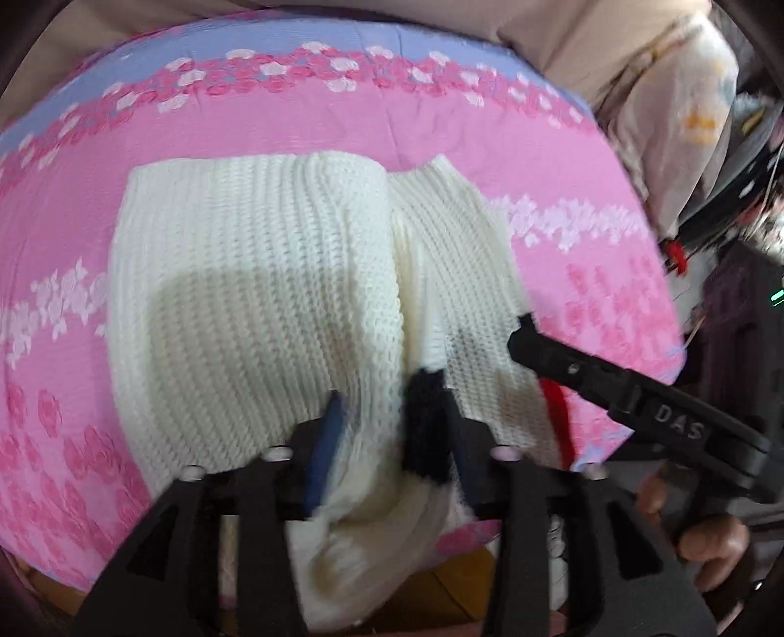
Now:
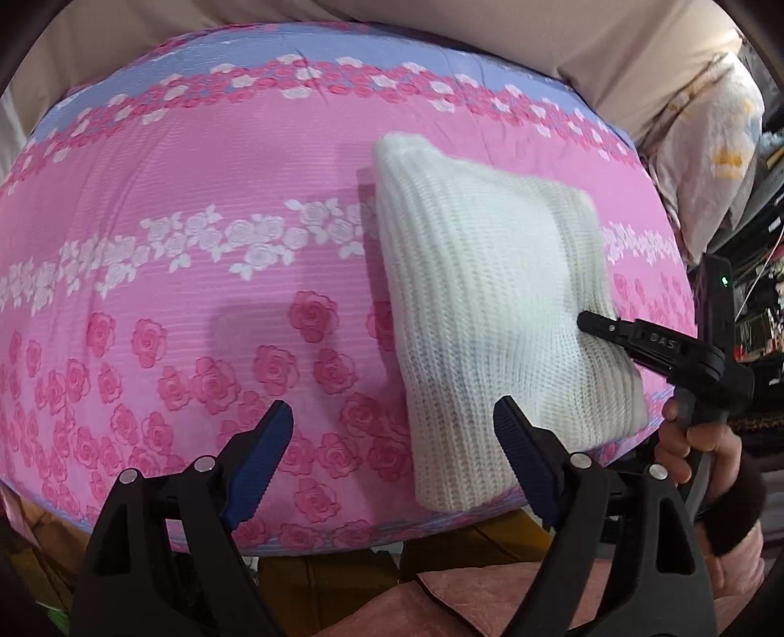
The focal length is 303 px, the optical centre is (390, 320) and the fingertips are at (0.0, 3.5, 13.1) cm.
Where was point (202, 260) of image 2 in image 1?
[74, 324]
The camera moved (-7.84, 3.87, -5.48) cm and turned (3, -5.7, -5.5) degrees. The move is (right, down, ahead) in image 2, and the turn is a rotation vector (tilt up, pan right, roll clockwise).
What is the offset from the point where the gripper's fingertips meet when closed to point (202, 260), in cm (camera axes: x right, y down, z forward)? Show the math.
Match in image 1: (74, 324)
Lens distortion: too large to triangulate
Estimated depth ≈ 21.9 cm
Right of the camera ≈ -16.1 cm
Down from the camera ≈ -5.1 cm
Offset = (right, down, depth) − fingertips = (-16.1, -5.1, 21.9) − (0.0, 3.5, 13.1) = (-16.1, -8.6, 8.8) cm
Would the fingertips close on that exact spot? no
